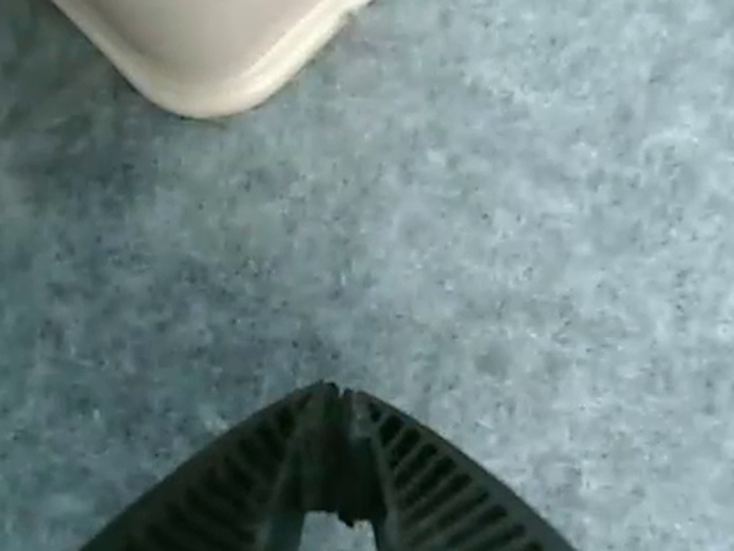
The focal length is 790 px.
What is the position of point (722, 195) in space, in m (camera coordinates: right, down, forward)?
(0.065, -0.015, 0.143)

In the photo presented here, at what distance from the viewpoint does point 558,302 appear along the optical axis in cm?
14.1

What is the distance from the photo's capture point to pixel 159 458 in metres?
0.141

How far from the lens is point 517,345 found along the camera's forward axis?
14.0 centimetres

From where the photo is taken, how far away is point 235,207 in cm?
14.7

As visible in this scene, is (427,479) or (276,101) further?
(276,101)

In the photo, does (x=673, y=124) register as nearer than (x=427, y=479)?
No

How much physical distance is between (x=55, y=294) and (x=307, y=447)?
6.1 cm

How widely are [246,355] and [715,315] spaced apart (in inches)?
3.29

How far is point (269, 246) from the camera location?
14.6 cm

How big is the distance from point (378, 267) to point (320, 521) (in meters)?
0.045

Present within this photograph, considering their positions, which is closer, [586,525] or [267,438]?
[267,438]

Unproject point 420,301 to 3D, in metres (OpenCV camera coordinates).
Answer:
(0.010, 0.005, 0.142)

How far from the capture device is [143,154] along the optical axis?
149 millimetres

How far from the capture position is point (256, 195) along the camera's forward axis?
0.147 metres

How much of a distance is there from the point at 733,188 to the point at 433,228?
0.181 feet

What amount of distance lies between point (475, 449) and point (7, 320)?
8.7cm

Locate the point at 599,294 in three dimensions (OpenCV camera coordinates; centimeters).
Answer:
(4.2, 0.3, 14.1)

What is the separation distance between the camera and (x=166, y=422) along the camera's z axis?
142mm

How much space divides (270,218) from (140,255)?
25mm

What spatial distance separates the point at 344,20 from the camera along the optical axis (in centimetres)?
15.2
